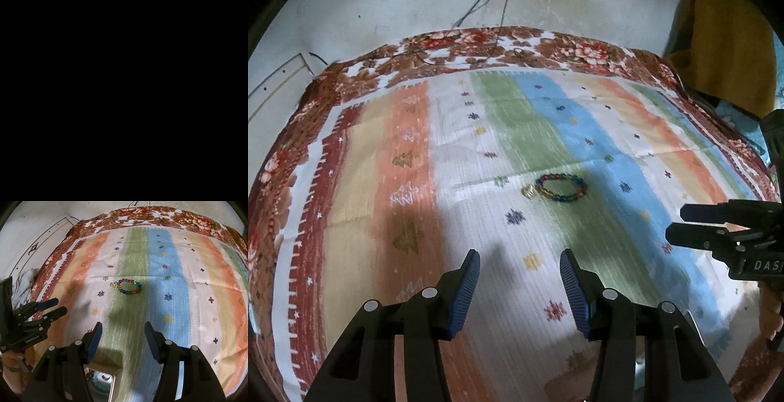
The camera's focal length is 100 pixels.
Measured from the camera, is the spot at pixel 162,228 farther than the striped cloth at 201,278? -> yes
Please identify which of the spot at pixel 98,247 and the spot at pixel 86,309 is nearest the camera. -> the spot at pixel 86,309
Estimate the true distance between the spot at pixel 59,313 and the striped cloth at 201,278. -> 38.9 cm
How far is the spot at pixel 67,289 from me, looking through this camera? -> 32.9 cm
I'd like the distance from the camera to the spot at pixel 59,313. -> 14.5 cm
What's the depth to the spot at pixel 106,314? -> 24.5 cm
